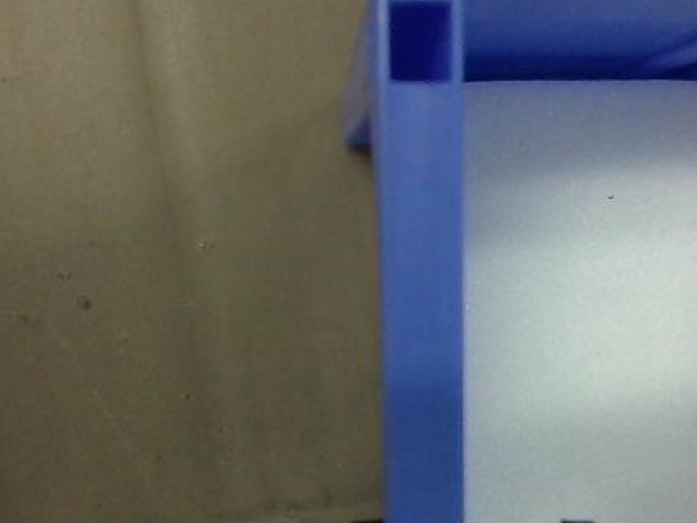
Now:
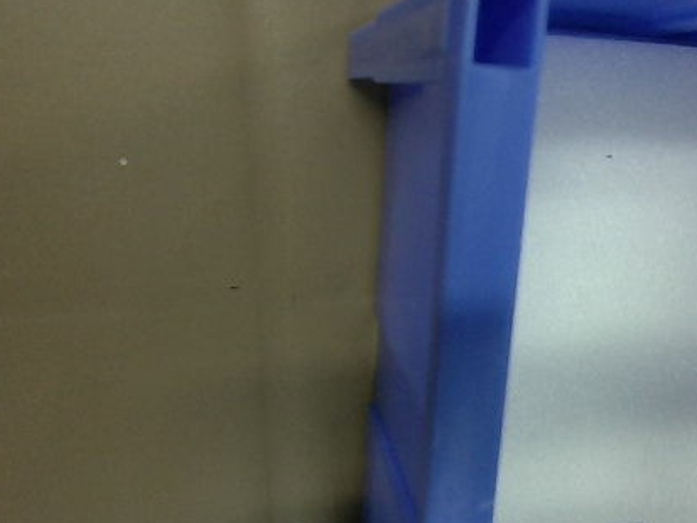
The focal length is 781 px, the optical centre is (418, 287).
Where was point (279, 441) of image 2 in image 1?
out of view
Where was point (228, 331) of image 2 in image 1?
out of view
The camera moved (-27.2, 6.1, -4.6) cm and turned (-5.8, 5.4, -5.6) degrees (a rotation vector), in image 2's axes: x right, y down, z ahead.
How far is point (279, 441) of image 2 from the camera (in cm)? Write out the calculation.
Same point in image 1: out of view, so can't triangulate
Estimated depth ≈ 23.9 cm
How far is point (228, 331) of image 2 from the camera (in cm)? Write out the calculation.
Same point in image 1: out of view, so can't triangulate
Estimated depth ≈ 22.8 cm
